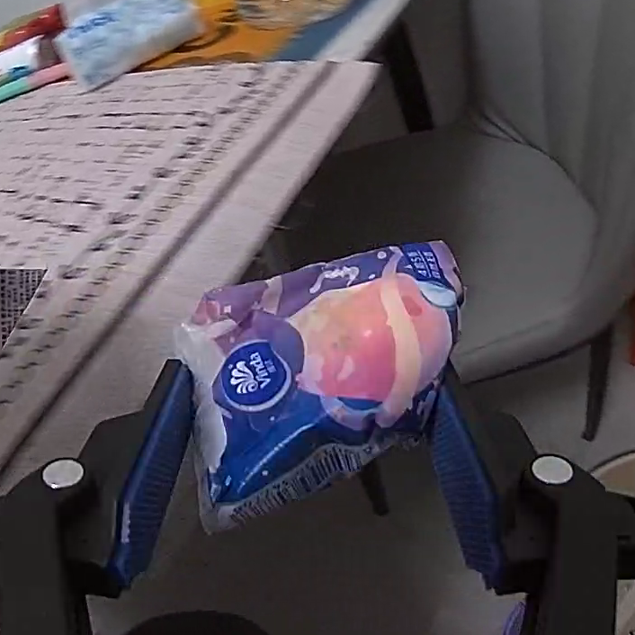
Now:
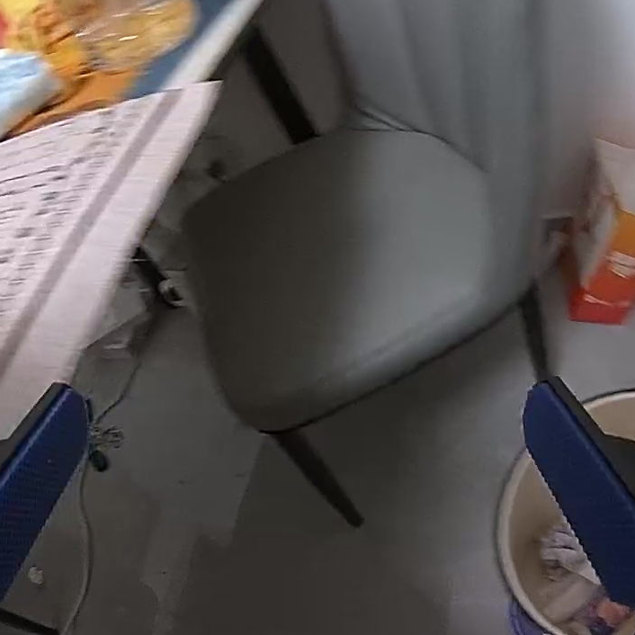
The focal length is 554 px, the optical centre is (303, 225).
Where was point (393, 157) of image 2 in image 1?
[507, 168]
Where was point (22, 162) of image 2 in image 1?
[159, 99]
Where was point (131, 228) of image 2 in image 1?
[284, 195]
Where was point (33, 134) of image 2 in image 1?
[171, 72]
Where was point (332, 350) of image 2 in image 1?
hidden
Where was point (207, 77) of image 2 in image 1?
[365, 56]
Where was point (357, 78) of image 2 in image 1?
[485, 82]
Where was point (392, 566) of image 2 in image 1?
[404, 562]
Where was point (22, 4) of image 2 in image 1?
out of view
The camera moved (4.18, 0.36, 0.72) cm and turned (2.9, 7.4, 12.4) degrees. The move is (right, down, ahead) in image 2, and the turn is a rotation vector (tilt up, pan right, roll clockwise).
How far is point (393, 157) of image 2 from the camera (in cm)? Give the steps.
Match in image 1: (507, 168)
Lens distortion: too large to triangulate
Estimated depth: about 77.0 cm
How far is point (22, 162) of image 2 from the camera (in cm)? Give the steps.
Match in image 1: (159, 99)
Lens distortion: too large to triangulate
Estimated depth: about 41.7 cm
